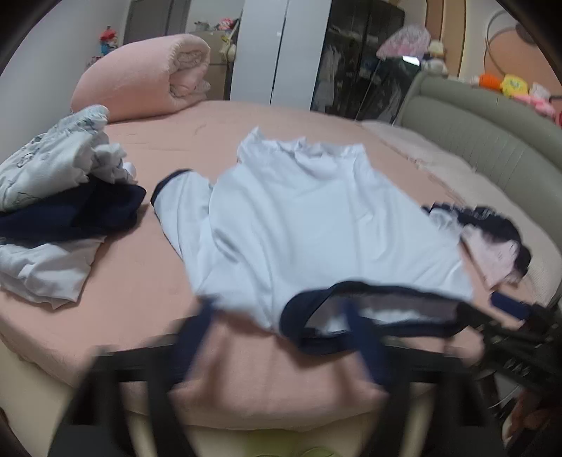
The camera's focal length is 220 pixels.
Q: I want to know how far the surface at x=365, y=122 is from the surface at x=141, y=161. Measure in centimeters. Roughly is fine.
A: 127 cm
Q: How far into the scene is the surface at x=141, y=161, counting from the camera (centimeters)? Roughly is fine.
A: 34 cm
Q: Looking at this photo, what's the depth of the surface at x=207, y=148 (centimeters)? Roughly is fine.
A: 41 cm
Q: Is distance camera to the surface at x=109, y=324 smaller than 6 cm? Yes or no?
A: no
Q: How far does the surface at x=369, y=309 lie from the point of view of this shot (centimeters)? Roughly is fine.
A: 16 cm
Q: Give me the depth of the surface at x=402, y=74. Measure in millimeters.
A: 1562 mm
